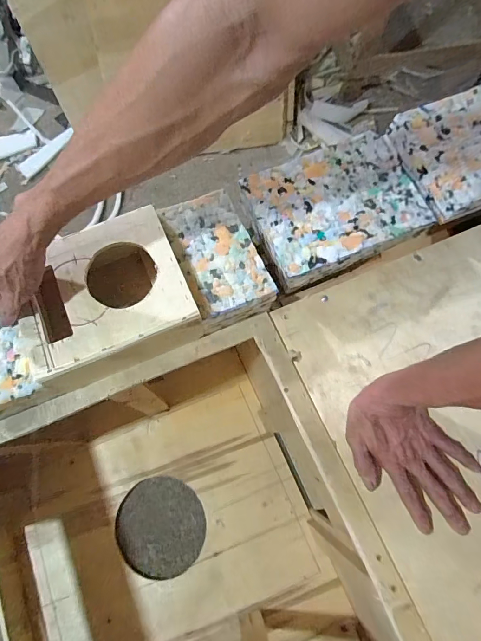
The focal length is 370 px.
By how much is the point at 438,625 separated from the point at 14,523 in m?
0.813

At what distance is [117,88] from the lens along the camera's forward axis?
0.838 feet

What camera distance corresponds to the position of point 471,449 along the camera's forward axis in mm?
515

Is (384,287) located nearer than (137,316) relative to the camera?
No

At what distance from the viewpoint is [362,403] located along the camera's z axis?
487 millimetres

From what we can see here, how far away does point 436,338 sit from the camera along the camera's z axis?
553mm

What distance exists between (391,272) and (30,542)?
95.0 centimetres

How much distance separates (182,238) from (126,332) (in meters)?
0.152

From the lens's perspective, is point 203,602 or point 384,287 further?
point 203,602

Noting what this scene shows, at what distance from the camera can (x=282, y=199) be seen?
526 mm

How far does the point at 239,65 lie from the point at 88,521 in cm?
95.1

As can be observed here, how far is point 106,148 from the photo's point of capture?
27.3 cm

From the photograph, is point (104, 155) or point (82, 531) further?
point (82, 531)

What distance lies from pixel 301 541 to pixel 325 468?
49.5 centimetres

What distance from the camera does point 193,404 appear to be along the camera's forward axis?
0.938 meters

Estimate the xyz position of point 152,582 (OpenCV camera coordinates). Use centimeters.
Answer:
(-20.3, 58.3, 83.8)

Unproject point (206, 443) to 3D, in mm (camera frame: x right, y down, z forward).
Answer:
(-88, 300, 919)

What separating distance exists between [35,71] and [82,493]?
1455 mm

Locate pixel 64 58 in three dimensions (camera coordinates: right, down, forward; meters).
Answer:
(-0.512, -0.762, 1.005)

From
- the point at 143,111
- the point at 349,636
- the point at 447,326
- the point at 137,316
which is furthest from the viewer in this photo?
the point at 349,636

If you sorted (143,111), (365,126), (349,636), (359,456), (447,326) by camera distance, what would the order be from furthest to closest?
(365,126) → (349,636) → (447,326) → (359,456) → (143,111)

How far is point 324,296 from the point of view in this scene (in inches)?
22.10

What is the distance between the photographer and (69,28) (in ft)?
3.191
